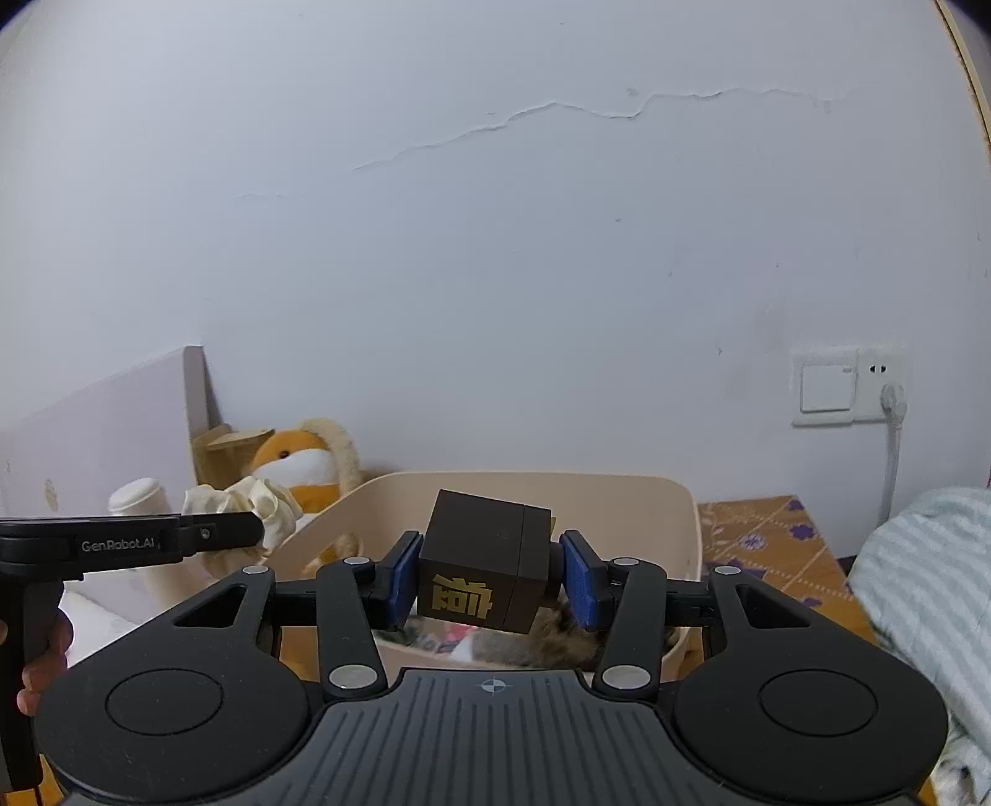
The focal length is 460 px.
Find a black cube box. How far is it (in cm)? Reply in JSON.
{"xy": [487, 562], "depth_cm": 12.1}
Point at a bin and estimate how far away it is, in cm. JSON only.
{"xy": [620, 496], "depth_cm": 36.1}
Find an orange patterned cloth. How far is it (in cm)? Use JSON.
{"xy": [768, 540], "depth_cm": 41.3}
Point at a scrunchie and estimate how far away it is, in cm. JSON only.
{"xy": [248, 506], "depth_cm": 24.9}
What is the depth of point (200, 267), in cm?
55.7
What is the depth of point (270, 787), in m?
0.035
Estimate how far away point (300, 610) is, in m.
0.086
